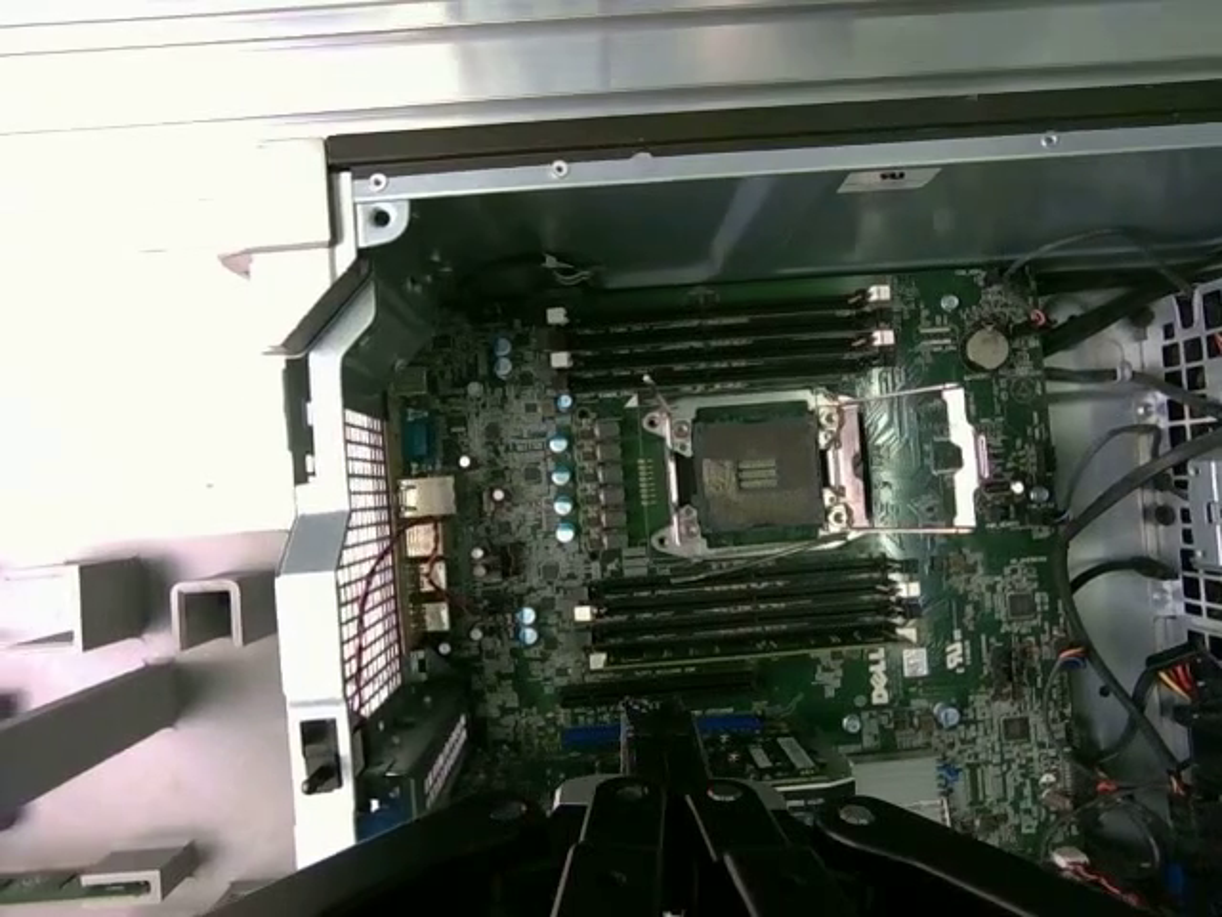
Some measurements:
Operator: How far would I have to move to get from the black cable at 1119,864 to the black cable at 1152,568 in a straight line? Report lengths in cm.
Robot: about 14.0 centimeters
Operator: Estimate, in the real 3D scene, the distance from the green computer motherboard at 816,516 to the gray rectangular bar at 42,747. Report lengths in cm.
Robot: about 32.5 centimeters
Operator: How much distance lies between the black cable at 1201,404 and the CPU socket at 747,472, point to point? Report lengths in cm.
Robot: about 20.8 centimeters
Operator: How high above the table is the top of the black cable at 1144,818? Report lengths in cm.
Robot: about 1.8 centimeters
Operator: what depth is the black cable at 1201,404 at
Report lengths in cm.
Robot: about 34.0 centimeters
